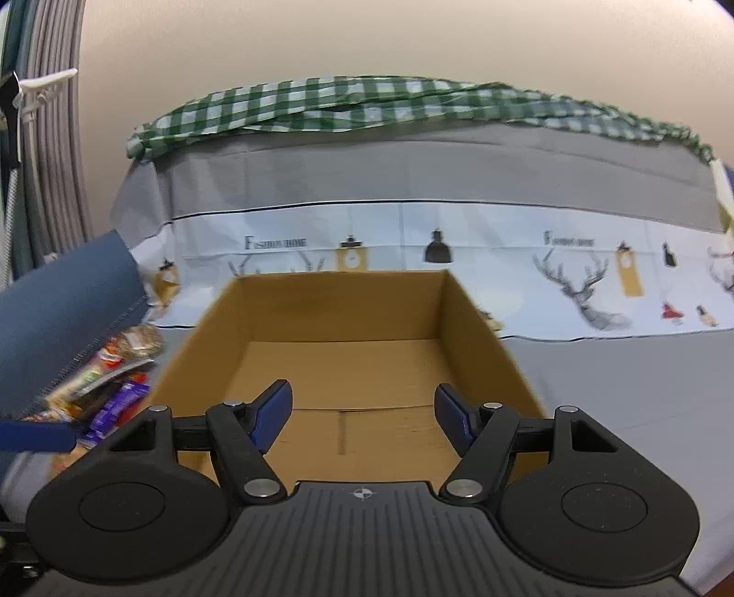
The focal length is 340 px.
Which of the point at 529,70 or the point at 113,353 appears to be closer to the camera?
the point at 113,353

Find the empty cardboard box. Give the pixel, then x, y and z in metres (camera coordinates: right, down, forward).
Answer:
(348, 368), at (-0.018, 0.074, 0.422)

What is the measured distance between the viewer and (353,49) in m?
0.659

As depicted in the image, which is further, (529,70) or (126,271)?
(529,70)

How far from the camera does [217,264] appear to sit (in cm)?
65.6

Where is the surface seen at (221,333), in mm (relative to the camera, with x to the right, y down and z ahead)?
(-160, 29, 367)

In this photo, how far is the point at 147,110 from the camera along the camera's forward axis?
71.2 cm

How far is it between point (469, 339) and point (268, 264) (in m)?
0.448

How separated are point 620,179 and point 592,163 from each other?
9.0 centimetres

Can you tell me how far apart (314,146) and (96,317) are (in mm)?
512

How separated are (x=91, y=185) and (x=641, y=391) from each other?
1454mm

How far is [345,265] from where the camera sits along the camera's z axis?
2.153ft

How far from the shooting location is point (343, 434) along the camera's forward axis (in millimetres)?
326

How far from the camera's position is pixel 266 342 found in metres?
0.468

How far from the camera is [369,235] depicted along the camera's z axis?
0.647 m

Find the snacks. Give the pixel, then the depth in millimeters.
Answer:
(104, 376), 373 millimeters

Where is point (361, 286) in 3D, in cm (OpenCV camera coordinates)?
(-0.2, -2.7, 43.4)

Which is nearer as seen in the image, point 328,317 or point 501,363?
point 501,363

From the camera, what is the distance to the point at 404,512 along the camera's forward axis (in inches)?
2.00
